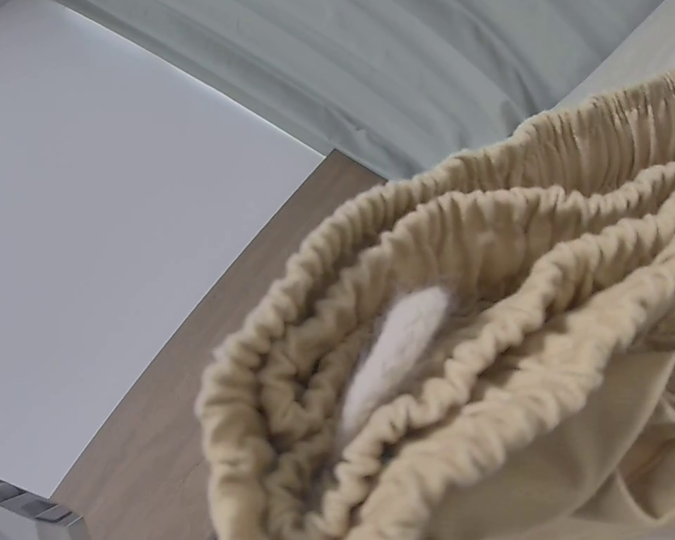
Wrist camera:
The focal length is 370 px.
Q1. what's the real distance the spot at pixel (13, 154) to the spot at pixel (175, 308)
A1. They're about 0.88 m apart.

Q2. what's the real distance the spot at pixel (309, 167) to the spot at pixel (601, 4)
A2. They're about 1.08 m apart.

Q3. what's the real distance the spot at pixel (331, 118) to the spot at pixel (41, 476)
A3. They're about 1.45 m apart.

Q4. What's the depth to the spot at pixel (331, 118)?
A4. Around 1.31 m.

